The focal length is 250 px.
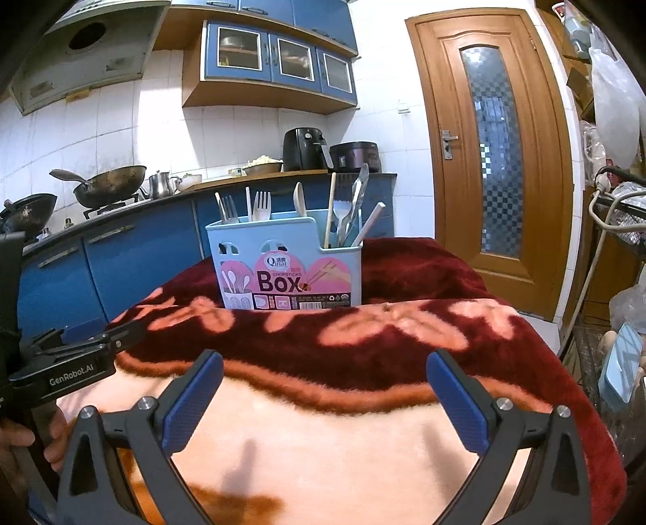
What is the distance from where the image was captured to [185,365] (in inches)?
7.91

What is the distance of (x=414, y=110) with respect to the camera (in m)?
1.18

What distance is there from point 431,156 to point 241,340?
1.47 metres

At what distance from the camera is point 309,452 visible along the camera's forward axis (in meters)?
0.12

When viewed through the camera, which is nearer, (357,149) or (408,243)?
(408,243)

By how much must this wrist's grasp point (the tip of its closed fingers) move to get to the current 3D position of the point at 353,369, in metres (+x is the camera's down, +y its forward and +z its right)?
(0.033, 0.056, 0.022)

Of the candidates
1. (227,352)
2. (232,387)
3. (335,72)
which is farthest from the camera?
(335,72)

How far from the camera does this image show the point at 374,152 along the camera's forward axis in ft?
4.46

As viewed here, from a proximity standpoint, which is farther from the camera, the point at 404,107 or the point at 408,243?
the point at 404,107

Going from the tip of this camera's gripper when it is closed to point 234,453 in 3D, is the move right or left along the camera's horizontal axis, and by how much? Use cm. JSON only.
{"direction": "left", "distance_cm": 5.5}

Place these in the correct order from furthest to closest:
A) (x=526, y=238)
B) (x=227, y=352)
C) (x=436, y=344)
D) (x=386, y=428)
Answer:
1. (x=526, y=238)
2. (x=227, y=352)
3. (x=436, y=344)
4. (x=386, y=428)

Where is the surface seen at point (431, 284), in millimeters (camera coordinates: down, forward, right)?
(6, 325, 150)

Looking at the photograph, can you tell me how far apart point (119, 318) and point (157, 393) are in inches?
9.47

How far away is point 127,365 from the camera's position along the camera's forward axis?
0.645 ft

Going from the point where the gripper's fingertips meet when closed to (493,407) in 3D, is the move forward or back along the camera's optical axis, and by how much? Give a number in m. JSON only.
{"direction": "back", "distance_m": 0.069}

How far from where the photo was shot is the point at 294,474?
0.10 m

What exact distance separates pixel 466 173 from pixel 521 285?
2.373ft

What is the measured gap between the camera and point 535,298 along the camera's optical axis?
3.446 ft

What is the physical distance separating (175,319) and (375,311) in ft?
0.84

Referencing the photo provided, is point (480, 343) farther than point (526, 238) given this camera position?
No

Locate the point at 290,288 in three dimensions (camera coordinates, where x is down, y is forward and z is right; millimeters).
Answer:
(9, 287, -38)

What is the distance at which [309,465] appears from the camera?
0.11 meters

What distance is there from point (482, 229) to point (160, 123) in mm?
1830

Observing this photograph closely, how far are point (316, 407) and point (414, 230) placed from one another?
5.042 feet

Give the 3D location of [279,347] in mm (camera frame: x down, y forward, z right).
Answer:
(62, 220, -41)

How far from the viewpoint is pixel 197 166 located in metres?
1.06

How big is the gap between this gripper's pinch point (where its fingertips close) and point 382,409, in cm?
6.2
